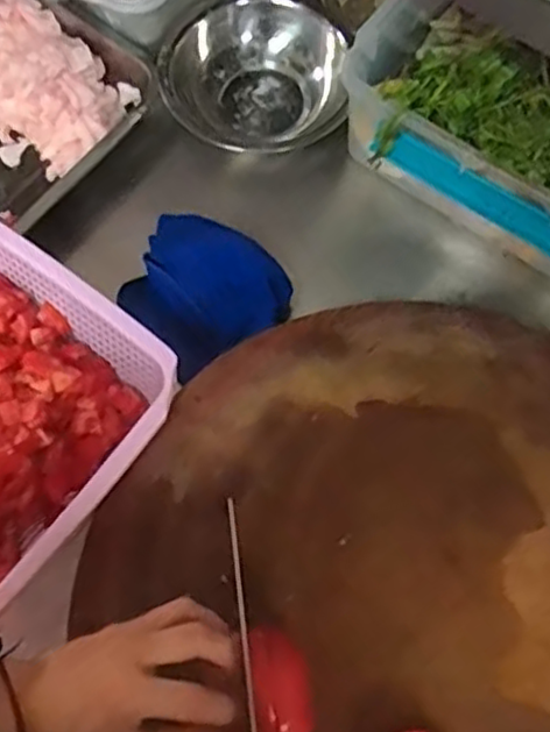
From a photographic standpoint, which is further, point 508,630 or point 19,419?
point 19,419

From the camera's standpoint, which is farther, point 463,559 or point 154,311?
point 154,311

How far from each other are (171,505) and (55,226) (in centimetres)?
30.2

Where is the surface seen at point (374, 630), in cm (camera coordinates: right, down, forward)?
(6.7, 17.9, 52.4)

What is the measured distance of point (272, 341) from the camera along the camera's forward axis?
0.601 meters

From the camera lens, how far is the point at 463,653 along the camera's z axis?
52.2cm

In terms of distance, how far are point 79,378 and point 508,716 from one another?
39.8 cm

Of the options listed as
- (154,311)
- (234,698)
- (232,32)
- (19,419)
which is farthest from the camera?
(232,32)

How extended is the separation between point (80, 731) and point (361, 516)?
231 millimetres

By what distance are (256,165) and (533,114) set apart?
0.285 metres

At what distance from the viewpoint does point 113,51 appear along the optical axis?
0.780m

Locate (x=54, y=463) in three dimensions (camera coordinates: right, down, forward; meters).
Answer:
(-0.178, 0.079, 0.617)

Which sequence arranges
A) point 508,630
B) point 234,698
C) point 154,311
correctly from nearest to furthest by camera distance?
point 234,698
point 508,630
point 154,311

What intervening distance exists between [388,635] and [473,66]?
0.480 metres

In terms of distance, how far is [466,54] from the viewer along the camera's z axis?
2.243 feet

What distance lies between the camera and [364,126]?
28.11 inches

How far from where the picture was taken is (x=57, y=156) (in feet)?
2.418

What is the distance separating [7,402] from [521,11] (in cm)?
66.7

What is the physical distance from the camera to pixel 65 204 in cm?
70.7

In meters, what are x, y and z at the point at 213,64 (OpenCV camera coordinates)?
(-0.062, -0.308, 0.773)

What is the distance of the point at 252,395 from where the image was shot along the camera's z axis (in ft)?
1.923

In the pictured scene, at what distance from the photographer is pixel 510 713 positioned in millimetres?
509
